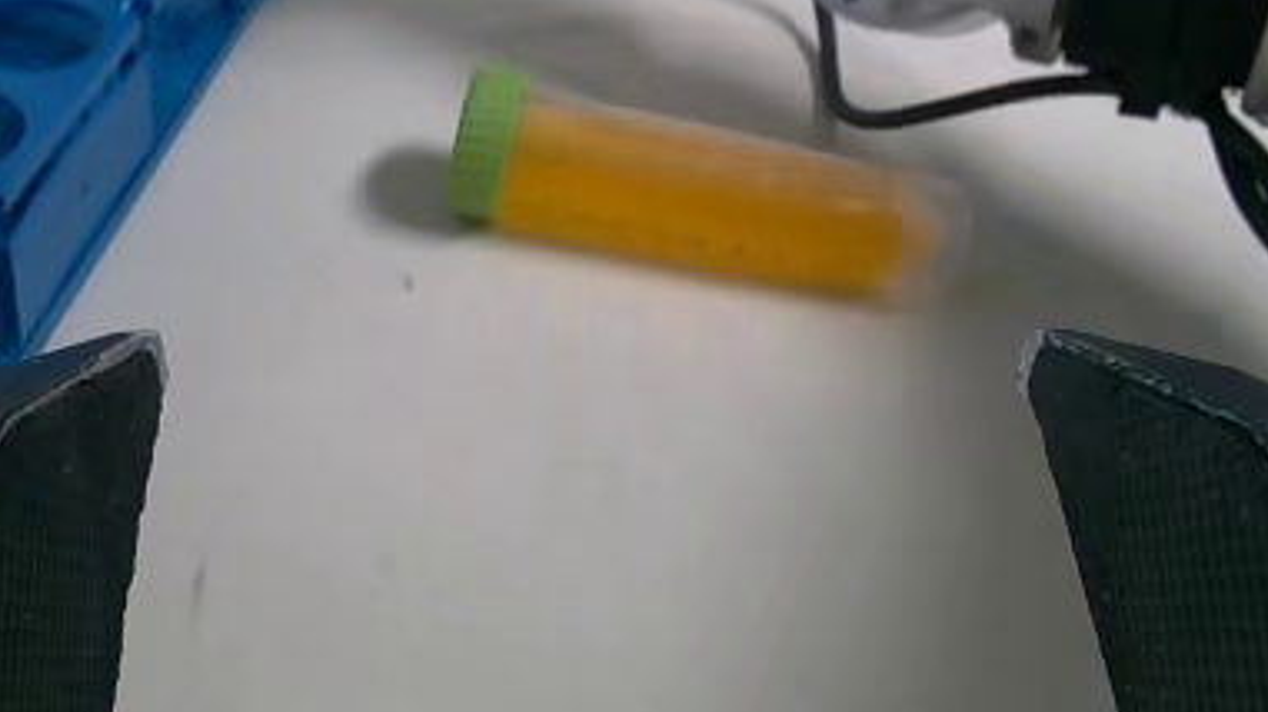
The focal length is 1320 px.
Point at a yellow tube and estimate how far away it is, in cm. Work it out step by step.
Pixel: (627, 184)
Opposite edges: (458, 138), (938, 263)
Size in the image = sqrt((938 - 458)^2 + (263 - 138)^2) = 496 px
Actual size: about 11.3 cm
Depth = focal length * actual size / size in the image = 1320 * 11.3 / 496 = 30.1 cm
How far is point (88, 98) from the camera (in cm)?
24.8
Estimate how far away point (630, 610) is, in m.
0.224
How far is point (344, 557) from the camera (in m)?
0.225
